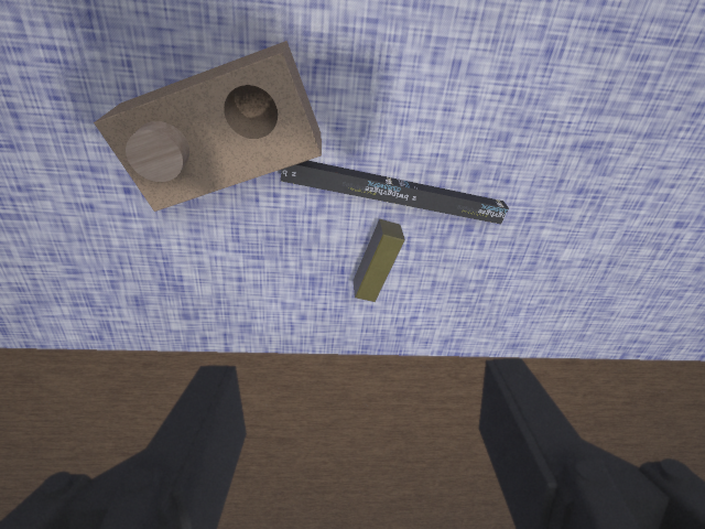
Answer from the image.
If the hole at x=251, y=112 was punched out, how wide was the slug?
2.6 centimeters
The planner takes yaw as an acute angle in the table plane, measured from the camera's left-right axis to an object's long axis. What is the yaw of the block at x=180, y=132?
18°
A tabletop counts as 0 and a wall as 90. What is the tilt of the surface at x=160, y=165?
0°
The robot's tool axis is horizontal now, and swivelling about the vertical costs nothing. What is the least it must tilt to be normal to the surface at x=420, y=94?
90°
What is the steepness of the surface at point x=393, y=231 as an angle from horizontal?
89°
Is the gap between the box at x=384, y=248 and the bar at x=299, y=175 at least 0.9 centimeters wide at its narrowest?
Yes
